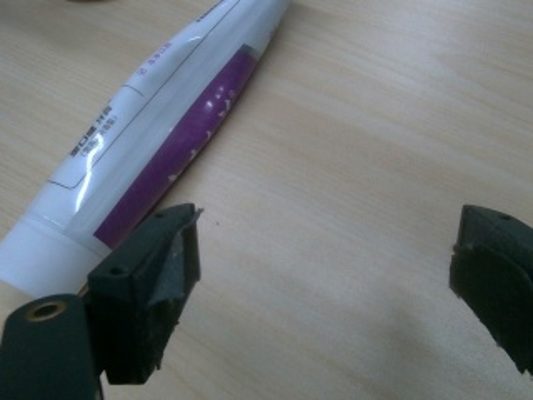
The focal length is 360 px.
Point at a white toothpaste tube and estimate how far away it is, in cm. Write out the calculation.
Pixel: (149, 132)
Edge pixels: (105, 108), (180, 171)
Size in the image = √((180 − 105)² + (171 − 108)²) = 98 px
Actual size ≈ 3.5 cm
Depth = focal length × actual size ÷ size in the image = 360 × 3.5 ÷ 98 = 12.9 cm
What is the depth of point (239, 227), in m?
0.143
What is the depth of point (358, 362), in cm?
12.0
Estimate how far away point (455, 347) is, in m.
0.122
